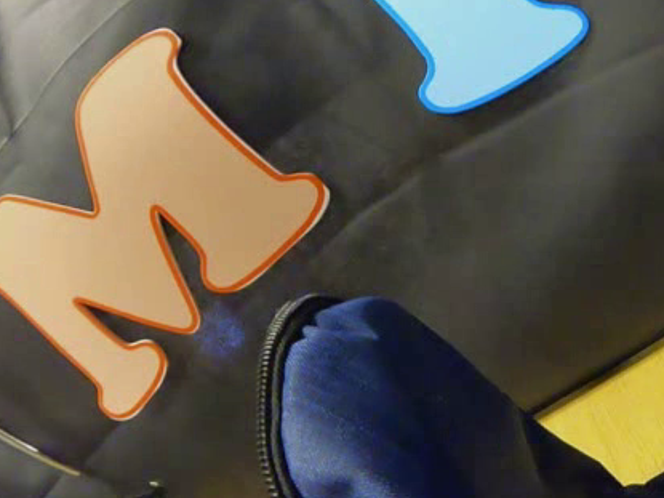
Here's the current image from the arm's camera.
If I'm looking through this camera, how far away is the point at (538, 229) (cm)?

41.5 centimetres

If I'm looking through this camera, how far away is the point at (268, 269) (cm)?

47.0 centimetres

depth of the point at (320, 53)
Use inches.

16.5 inches

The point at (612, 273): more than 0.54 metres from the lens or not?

no

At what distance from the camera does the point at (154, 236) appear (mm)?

467 millimetres

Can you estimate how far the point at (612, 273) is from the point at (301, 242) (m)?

0.283 metres

